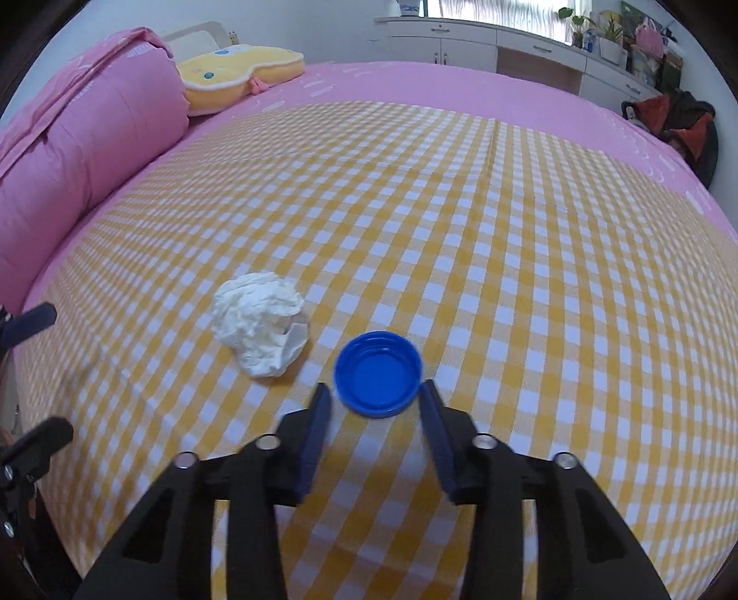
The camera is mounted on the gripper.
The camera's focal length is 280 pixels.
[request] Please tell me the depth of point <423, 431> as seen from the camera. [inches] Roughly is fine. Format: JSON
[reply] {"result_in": 5}
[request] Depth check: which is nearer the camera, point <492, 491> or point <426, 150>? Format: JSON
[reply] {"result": "point <492, 491>"}
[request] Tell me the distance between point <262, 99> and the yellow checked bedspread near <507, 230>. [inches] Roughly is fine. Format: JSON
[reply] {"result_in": 30}
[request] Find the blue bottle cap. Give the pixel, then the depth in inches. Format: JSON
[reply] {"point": [378, 373], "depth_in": 5}
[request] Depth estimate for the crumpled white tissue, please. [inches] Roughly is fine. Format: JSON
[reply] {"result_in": 5}
